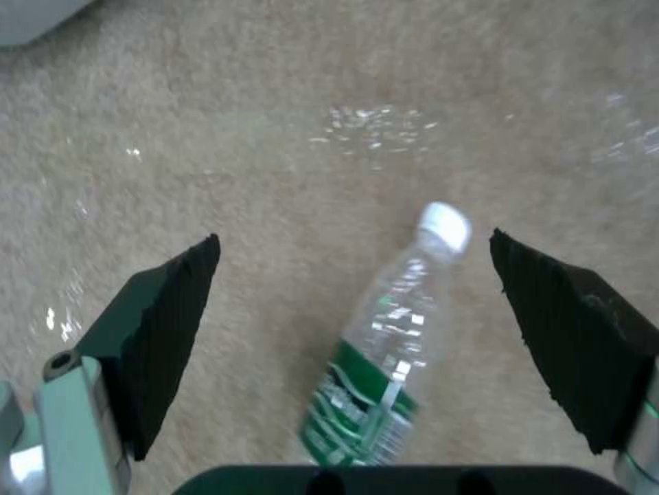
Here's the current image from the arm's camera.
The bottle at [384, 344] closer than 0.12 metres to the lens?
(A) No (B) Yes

A

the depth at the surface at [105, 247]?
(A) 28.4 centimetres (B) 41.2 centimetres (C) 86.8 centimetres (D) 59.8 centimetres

A

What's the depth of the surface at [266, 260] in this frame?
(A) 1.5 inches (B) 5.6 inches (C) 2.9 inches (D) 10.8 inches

D

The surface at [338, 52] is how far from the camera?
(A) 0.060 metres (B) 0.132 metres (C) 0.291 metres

C

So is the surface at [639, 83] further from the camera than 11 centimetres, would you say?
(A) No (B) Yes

B

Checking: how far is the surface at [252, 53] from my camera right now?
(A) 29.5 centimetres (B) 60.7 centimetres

A

